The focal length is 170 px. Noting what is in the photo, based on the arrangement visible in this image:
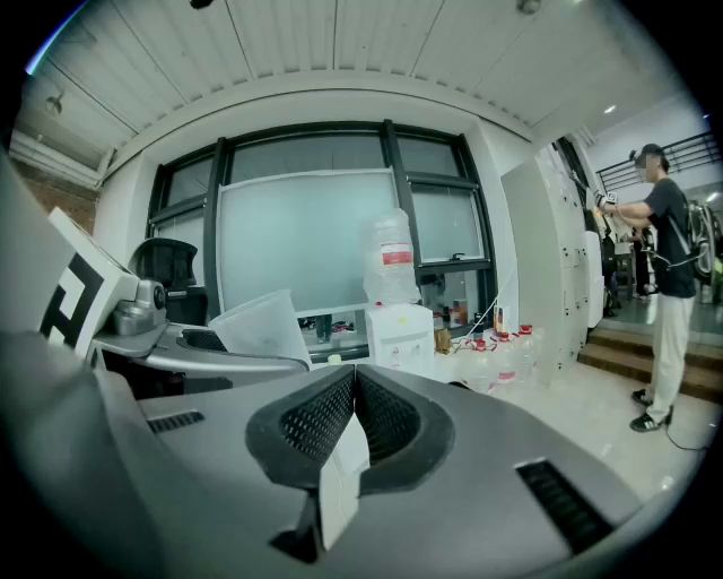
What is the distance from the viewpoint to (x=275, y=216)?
1272 mm

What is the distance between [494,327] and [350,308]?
4.267ft

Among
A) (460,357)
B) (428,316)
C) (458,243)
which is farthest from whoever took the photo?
(458,243)

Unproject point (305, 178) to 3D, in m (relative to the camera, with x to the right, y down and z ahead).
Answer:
(-0.481, -0.933, 1.296)

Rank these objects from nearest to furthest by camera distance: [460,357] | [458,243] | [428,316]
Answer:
[428,316]
[460,357]
[458,243]

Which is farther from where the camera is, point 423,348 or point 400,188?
point 400,188

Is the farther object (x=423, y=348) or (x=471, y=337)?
(x=471, y=337)

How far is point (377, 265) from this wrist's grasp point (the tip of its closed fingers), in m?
0.711

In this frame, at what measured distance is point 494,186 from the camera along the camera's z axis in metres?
1.243

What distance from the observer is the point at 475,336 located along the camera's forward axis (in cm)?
124.2

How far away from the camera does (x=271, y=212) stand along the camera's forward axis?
126.7cm

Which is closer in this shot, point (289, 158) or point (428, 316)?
point (428, 316)

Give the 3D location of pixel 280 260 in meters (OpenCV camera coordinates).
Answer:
(-0.646, -0.204, 1.290)

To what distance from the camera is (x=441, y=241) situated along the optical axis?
145.1 centimetres

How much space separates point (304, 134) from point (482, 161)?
1.799m

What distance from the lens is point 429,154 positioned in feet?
4.938

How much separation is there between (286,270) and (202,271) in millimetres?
749

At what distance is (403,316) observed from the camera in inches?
29.93

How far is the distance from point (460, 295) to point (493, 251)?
0.638 metres

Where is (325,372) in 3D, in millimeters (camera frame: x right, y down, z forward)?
(-21, 51, 93)

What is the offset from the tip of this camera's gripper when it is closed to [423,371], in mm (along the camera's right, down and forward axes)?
(323, 384, 686)

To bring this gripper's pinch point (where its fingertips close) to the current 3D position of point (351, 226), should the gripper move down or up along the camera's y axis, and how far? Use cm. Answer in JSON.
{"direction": "up", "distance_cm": 54.0}

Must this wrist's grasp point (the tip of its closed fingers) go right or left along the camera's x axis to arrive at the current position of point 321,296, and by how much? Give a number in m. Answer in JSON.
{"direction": "left", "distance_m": 0.313}

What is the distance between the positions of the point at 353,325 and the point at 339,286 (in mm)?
375

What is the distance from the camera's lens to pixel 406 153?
57.80 inches

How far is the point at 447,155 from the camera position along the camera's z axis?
153.6 cm

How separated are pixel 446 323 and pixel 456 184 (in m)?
1.461
